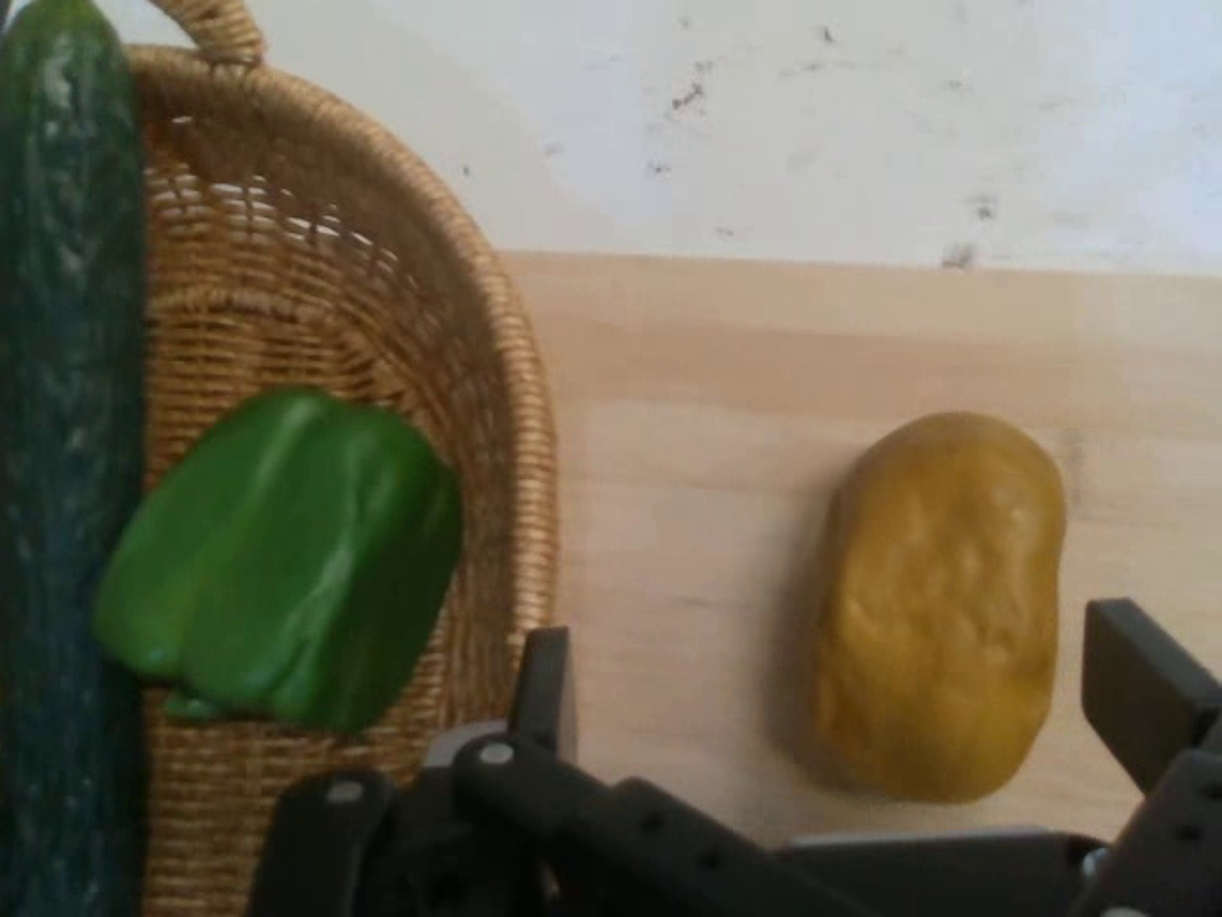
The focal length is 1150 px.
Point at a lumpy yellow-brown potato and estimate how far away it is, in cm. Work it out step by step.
Location: (938, 610)
Endpoints: (918, 802), (937, 414)
Size in the image = sqrt((937 - 918)^2 + (802 - 414)^2) = 388 px
True size ≈ 9.4 cm
Depth = focal length * true size / size in the image = 1150 * 9.4 / 388 = 27.9 cm
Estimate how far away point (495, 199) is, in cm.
37.9
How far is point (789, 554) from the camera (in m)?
0.33
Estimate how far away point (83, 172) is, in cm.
28.1
